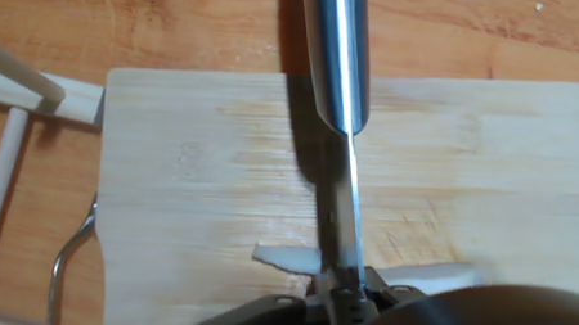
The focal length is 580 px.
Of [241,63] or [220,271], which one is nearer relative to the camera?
[220,271]

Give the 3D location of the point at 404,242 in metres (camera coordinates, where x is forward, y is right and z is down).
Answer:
(0.275, 0.053, 0.037)

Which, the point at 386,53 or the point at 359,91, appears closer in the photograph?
the point at 359,91

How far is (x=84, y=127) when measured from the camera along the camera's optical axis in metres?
0.29

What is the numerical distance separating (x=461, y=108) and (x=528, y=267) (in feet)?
0.26

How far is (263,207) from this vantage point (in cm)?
27.4

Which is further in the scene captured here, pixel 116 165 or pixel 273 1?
pixel 273 1

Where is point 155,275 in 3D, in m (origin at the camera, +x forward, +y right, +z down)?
(0.268, -0.062, 0.052)

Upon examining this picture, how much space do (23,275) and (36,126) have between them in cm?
7.5

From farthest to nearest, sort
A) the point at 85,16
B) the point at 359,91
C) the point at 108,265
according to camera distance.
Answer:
the point at 85,16 > the point at 108,265 > the point at 359,91

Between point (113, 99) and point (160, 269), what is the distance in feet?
0.28

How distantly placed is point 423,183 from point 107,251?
15.2 cm

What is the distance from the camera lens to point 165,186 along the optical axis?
0.894 ft

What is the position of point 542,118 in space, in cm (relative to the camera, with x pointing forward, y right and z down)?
(28.5, 11.9, -2.1)

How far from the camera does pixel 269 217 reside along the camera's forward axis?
0.896ft

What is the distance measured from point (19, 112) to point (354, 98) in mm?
174

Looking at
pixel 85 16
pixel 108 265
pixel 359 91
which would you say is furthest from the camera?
pixel 85 16

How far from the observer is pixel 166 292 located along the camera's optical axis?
26.7 centimetres

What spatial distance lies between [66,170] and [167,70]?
2.88 inches

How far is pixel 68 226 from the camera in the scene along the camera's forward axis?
285mm

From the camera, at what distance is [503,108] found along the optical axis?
285 millimetres

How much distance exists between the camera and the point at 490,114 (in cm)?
28.4

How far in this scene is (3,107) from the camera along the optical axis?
0.952ft
